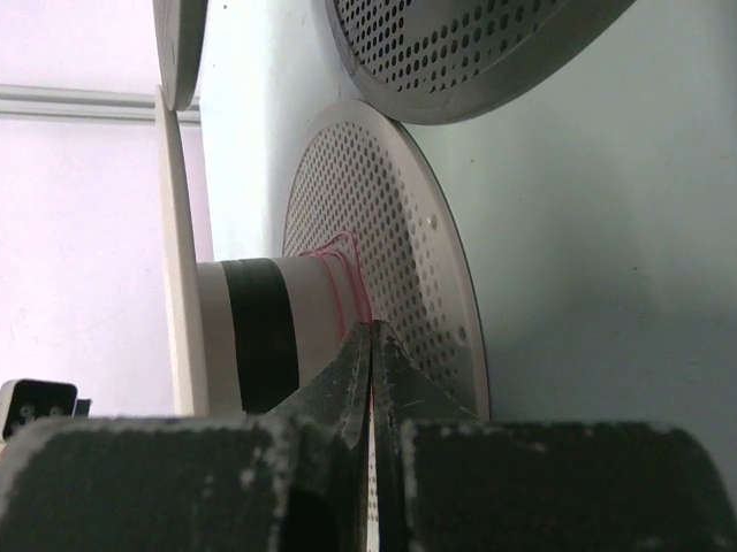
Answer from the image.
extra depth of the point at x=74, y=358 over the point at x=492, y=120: 49.9 cm
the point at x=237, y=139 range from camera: 41.2 cm
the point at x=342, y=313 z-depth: 18.6 cm
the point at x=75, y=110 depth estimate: 66.8 cm
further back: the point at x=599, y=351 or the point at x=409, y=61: the point at x=409, y=61
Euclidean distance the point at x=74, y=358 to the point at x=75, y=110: 33.2 cm
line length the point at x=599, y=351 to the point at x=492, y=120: 5.5 cm
